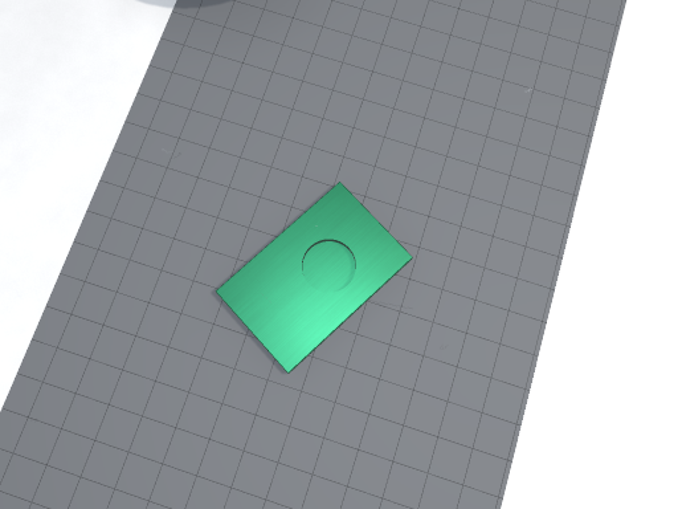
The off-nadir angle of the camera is 11 deg.
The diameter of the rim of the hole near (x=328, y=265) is 2.8 centimeters.
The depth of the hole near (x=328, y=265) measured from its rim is 0.5 centimeters.
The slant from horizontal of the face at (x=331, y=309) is 0 deg.
